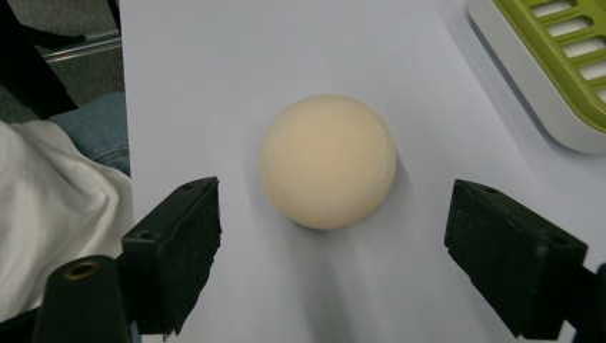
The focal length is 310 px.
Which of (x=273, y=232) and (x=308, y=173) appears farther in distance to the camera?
(x=273, y=232)

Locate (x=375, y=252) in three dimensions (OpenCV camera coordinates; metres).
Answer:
(0.038, 0.042, 0.160)

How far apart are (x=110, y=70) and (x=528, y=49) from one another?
119.6cm

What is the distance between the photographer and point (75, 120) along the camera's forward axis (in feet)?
1.085

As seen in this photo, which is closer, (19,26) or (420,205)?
(420,205)

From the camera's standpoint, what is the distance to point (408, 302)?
0.494ft

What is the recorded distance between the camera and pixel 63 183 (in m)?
0.269

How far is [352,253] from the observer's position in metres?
0.161

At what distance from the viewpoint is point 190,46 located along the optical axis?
0.221 metres

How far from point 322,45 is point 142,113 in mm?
128

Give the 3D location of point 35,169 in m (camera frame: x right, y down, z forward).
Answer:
(-0.219, -0.002, 0.253)

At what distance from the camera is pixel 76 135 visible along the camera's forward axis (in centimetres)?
31.7

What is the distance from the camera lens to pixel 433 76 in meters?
0.197

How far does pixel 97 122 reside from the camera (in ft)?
1.072

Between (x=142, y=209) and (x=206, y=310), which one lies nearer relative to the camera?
(x=206, y=310)

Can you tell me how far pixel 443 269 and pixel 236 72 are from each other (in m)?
0.172

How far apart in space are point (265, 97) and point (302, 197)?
0.091m
